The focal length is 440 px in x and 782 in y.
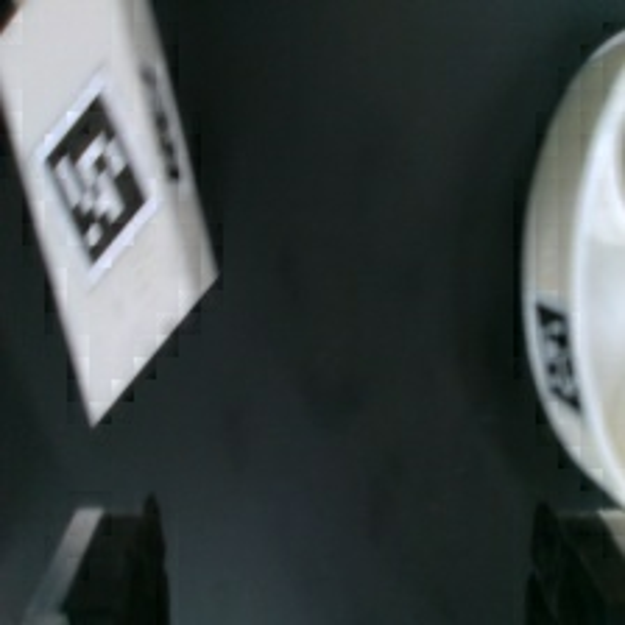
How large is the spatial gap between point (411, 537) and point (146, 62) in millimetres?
130

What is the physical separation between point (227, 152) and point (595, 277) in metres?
0.134

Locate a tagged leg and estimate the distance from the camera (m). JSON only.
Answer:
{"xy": [113, 210], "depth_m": 0.120}

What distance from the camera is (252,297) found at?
0.159m

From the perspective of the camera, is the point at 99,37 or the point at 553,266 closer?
the point at 99,37

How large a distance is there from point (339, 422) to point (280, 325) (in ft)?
0.099

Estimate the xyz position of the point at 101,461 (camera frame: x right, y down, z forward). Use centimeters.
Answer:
(-7.8, 3.2, 16.1)

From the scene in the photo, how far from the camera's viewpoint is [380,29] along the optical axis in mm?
155

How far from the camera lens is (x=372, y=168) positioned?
158mm

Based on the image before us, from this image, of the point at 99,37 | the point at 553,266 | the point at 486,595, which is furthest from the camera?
the point at 486,595

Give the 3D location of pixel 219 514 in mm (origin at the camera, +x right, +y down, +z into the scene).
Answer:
(-37, 44, 165)

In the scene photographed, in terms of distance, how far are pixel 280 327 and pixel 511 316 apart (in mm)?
86

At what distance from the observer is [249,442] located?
16.3cm

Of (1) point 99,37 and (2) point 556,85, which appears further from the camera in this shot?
(2) point 556,85

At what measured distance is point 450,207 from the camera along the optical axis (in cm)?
16.0

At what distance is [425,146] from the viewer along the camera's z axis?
15.8cm

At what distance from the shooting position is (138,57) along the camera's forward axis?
0.121 m

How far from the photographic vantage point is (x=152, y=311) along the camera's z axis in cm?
12.3
